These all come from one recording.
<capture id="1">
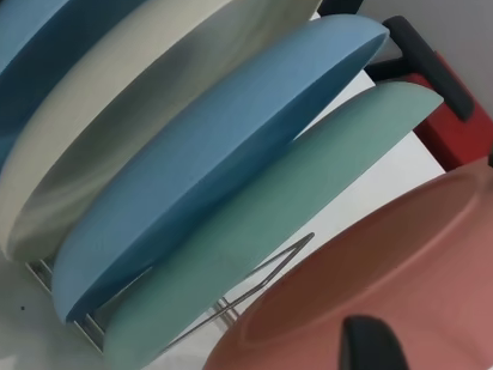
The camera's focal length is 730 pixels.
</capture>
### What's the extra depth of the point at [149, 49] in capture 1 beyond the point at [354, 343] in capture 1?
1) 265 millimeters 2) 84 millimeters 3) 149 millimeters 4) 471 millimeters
3

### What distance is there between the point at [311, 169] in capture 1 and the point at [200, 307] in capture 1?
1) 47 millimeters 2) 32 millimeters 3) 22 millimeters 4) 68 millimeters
4

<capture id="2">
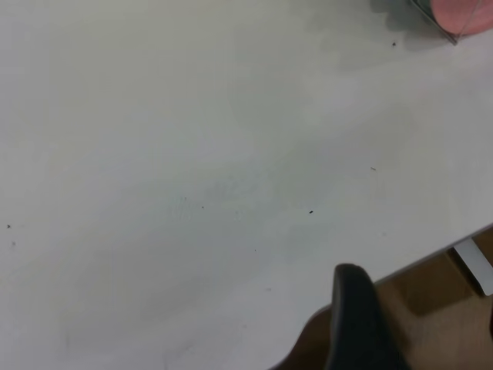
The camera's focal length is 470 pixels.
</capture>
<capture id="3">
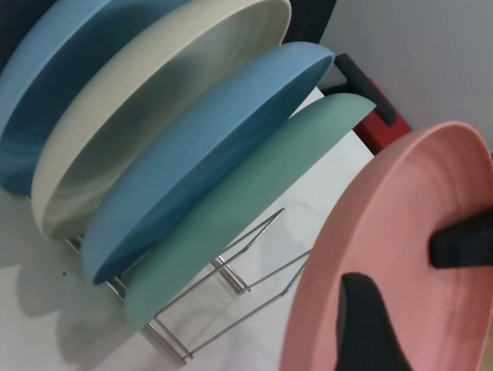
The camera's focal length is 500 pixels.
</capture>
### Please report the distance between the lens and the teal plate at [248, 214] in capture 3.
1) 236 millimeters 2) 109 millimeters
1

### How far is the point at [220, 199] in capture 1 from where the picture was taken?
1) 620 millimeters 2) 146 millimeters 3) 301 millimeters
3

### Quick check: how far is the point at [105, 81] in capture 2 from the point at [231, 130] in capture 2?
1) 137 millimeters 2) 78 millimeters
1

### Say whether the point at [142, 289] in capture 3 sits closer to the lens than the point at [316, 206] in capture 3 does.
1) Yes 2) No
1

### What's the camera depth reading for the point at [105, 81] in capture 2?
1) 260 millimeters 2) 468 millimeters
2

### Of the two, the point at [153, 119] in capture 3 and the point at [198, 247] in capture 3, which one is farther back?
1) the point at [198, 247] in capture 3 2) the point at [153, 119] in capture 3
2

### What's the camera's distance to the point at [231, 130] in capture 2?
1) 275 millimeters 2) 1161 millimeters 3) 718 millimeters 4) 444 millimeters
4

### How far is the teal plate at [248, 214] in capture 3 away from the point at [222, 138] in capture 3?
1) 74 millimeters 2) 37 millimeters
2

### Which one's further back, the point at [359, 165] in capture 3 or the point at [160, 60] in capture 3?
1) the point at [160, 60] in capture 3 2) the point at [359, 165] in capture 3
2

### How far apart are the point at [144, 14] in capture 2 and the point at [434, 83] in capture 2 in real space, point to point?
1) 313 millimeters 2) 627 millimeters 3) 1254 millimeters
1

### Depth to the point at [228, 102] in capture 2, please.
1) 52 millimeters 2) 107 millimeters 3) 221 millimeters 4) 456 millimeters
4

